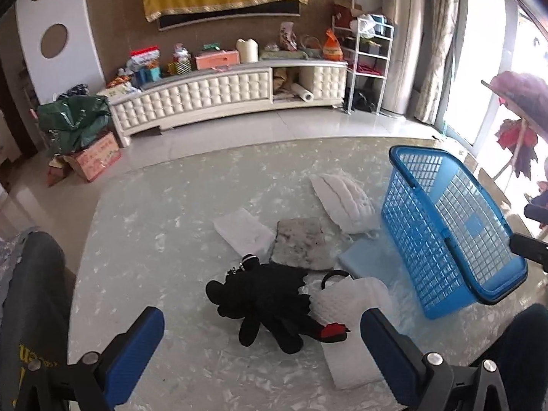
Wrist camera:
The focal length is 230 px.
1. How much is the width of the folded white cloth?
6.5 cm
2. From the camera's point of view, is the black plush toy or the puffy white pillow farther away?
the puffy white pillow
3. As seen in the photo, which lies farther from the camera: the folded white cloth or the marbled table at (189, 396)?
the folded white cloth
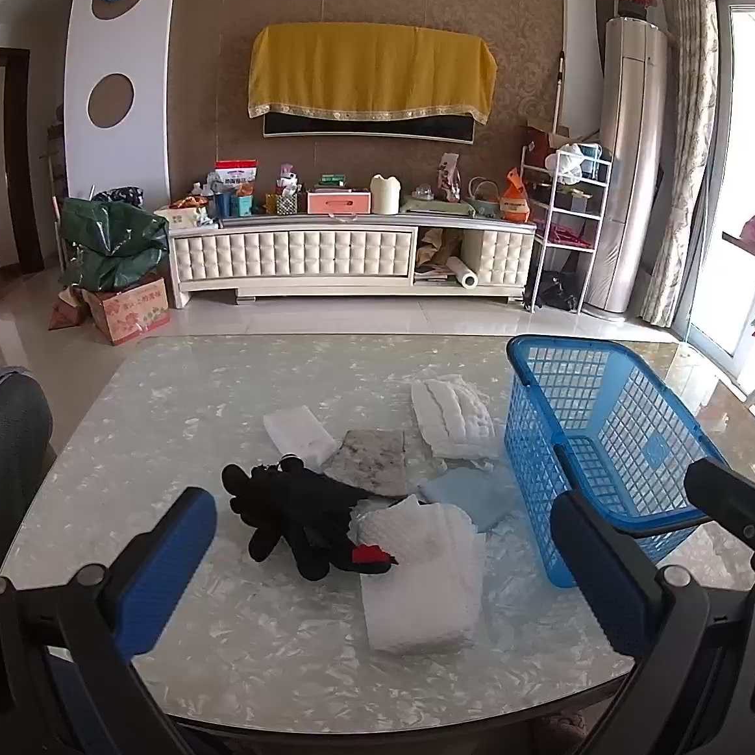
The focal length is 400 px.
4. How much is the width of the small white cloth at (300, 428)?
5.8 cm
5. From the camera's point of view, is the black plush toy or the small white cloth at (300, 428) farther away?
the small white cloth
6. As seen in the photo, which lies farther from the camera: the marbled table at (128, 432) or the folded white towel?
the marbled table
